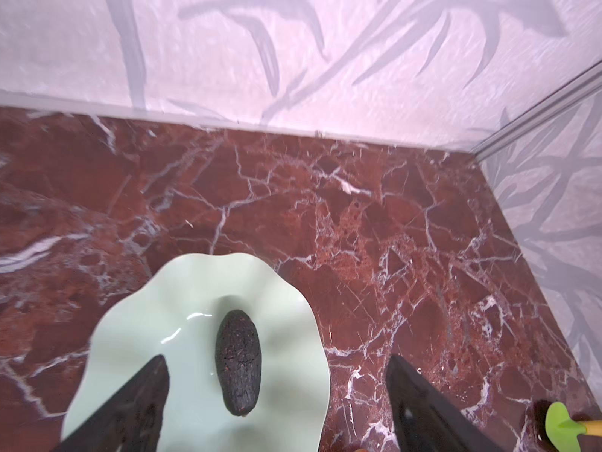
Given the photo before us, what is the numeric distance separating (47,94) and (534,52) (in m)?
0.78

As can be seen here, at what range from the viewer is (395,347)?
39.4 cm

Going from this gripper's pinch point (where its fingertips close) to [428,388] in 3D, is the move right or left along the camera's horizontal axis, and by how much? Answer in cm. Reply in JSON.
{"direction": "right", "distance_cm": 4.7}

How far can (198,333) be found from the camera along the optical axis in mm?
275

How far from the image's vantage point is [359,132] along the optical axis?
54.7cm

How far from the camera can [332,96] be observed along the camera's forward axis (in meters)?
0.46

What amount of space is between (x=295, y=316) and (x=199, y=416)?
13.7cm

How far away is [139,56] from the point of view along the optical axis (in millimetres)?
309

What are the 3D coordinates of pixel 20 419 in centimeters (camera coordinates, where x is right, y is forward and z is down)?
(-24.9, 20.0, 16.0)

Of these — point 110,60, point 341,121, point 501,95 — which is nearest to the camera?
point 110,60

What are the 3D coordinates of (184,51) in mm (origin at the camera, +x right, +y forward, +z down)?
(-157, 322, -216)

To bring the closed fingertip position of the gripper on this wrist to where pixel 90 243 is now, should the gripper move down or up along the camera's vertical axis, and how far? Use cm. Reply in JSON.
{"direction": "up", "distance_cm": 3.1}

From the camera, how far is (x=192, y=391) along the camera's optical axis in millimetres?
258

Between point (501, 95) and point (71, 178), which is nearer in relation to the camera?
point (71, 178)

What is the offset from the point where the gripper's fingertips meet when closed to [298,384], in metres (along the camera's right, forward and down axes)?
(0.006, 0.182, 0.110)

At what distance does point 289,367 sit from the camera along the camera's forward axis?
0.29m

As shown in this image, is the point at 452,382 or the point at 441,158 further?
the point at 441,158

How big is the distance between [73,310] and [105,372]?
0.323 ft

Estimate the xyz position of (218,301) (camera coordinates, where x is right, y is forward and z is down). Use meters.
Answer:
(-0.091, 0.269, 0.077)

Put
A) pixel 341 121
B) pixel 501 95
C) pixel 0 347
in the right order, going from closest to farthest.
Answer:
1. pixel 0 347
2. pixel 341 121
3. pixel 501 95

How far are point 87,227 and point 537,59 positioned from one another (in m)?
0.77

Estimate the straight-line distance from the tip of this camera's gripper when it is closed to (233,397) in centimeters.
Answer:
19.2

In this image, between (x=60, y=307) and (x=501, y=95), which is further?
(x=501, y=95)

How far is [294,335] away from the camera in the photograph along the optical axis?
11.14 inches

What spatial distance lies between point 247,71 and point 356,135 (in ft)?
0.85

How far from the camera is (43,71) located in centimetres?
29.2

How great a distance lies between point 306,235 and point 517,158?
2.018 feet
